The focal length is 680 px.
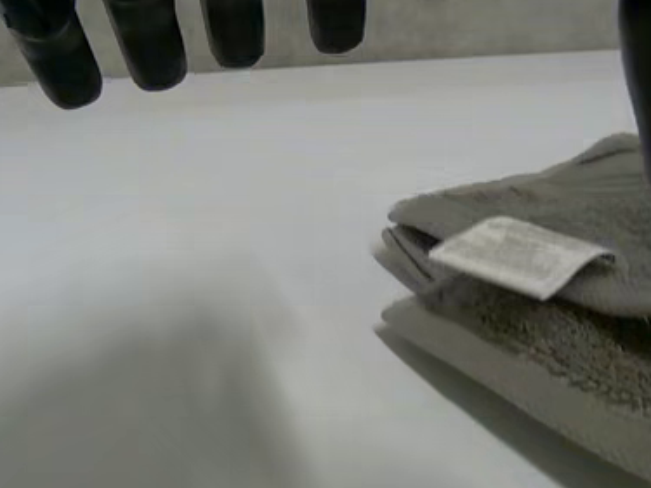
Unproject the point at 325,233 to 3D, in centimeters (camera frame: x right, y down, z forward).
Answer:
(0.0, -0.4, 31.3)

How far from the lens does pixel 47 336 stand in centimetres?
23.4

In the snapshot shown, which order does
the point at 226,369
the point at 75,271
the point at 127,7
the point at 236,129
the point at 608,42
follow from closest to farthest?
1. the point at 127,7
2. the point at 226,369
3. the point at 75,271
4. the point at 236,129
5. the point at 608,42

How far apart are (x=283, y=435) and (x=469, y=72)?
571 mm

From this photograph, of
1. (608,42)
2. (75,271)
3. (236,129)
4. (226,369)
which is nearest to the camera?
(226,369)

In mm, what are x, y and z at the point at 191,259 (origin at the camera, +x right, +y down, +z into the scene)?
(-56, 7, 290)

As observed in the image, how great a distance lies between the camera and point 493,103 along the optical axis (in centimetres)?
56.7

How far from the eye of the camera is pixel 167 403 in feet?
0.657

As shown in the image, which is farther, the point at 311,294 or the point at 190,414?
the point at 311,294

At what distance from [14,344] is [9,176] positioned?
7.42 inches

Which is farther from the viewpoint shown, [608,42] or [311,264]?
[608,42]

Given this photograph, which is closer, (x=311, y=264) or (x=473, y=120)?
(x=311, y=264)

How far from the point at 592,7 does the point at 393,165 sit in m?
0.532

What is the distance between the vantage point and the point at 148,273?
0.911ft

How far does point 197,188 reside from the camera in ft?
1.217

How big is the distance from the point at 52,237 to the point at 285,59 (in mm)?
438

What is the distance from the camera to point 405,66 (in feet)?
2.342

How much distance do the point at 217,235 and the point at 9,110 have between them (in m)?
0.315

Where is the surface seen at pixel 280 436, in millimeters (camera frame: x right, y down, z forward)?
(-12, 53, 185)

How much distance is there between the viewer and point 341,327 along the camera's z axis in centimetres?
23.8

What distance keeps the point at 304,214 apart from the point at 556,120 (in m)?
0.271

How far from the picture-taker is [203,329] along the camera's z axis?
23.8 cm

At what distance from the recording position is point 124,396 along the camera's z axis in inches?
8.00
